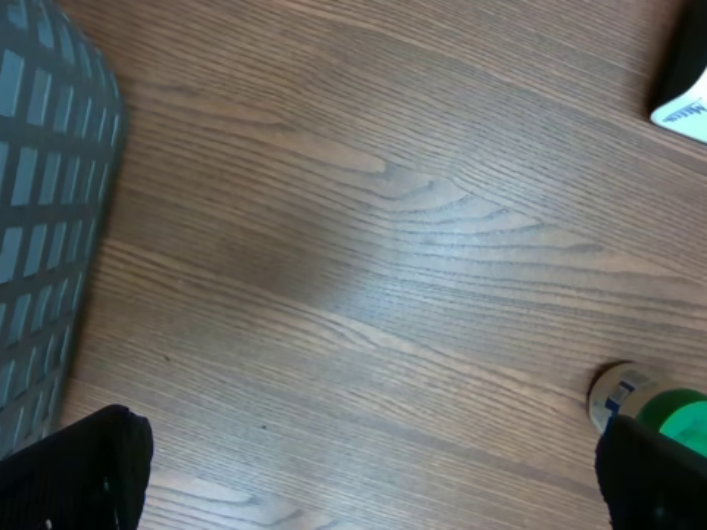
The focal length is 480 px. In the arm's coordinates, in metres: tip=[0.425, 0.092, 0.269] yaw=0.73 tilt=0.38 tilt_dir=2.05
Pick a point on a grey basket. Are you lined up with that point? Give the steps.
Grey basket: at (11, 112)
Spot straight below the gripper: (332, 278)
Offset right in the picture: about -0.131 m
Offset up in the picture: about 0.084 m
Picture right, in the arm's axes = (cos(yaw), sin(yaw)) = (cos(0.73), sin(0.73)) = (0.745, 0.667)
Picture up, in the arm's axes = (-sin(yaw), cos(yaw)) = (-0.667, 0.745)
Move = offset right * picture right + offset up * picture up = -0.131 * (0.745, 0.667) + 0.084 * (-0.667, 0.745) = (-0.154, -0.025) m
Goal = tip + move = (0.425, 0.092) + (-0.154, -0.025) = (0.271, 0.067) m
Distance to move = sqrt((-0.154)^2 + (-0.025)^2) = 0.156 m
Lined up (within 0.02 m)? 0.156 >= 0.02, so no
